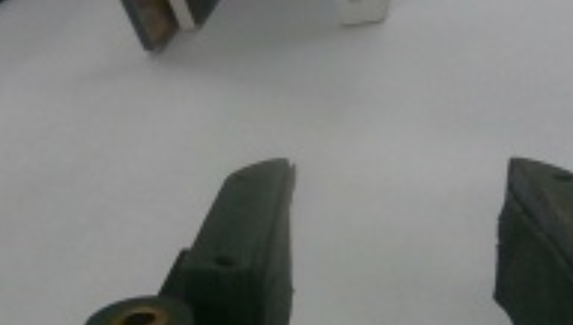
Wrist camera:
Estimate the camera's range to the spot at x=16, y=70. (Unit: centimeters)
29.8 centimeters.

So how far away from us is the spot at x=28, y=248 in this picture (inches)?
8.4 inches.

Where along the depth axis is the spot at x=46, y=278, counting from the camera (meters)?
0.200 meters.

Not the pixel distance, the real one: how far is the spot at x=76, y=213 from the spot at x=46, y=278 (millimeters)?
25 millimeters.

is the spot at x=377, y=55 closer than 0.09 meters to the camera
No.

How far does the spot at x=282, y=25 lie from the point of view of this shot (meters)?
0.260 meters.

